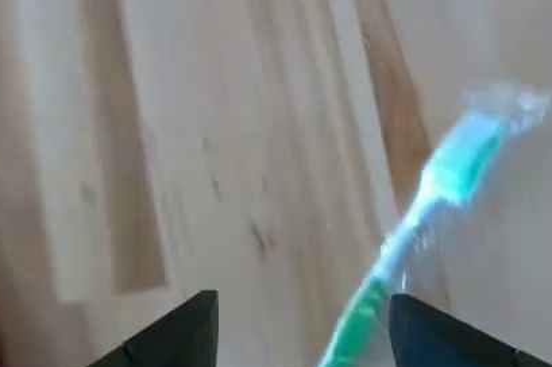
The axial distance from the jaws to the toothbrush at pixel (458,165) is 5 centimeters.
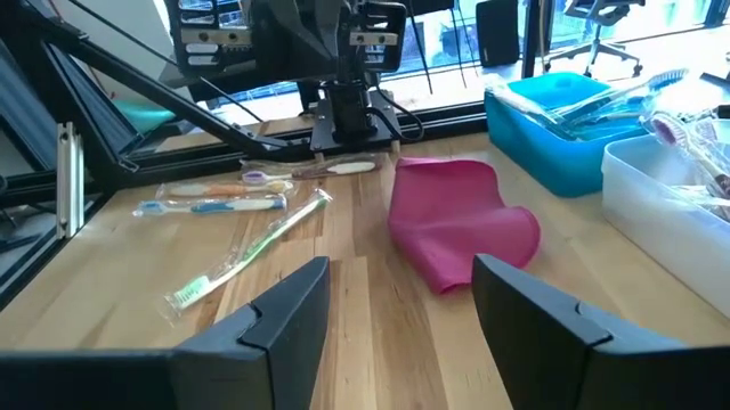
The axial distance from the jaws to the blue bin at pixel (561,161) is 25 centimeters.
